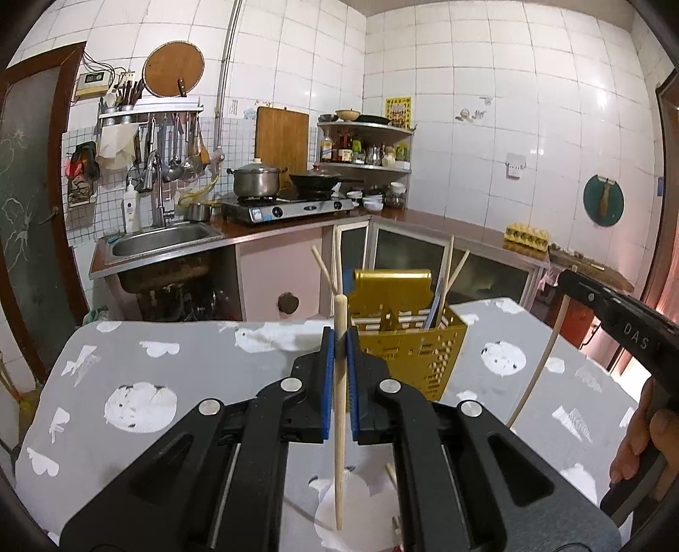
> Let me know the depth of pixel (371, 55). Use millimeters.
1816 millimeters
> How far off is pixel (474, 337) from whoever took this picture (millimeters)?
460 millimeters
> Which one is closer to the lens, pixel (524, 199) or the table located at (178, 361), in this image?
The table located at (178, 361)
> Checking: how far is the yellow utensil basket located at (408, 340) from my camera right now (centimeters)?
27.2 centimeters
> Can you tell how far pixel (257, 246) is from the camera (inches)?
44.7 inches
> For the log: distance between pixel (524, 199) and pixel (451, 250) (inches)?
29.9 inches
